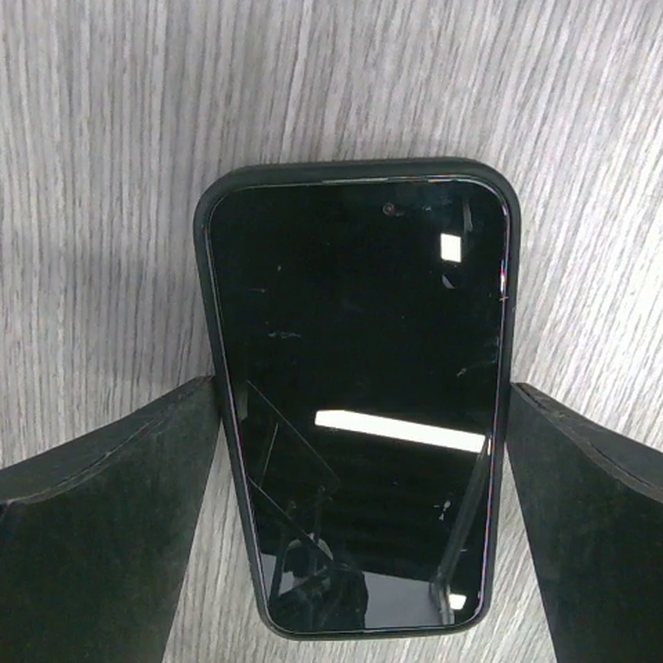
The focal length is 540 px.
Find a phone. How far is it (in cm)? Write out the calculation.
Pixel: (358, 282)
Endpoints: (221, 405), (507, 393)
Span in the image = √((507 - 221)² + (405 - 393)²) = 286 px
Actual span ≈ 7.5 cm
Distance from the camera = focal length · actual span / span in the image = 540 · 7.5 / 286 = 14.2 cm
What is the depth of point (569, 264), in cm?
14.1
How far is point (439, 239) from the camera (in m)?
0.128
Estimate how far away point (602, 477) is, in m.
0.087
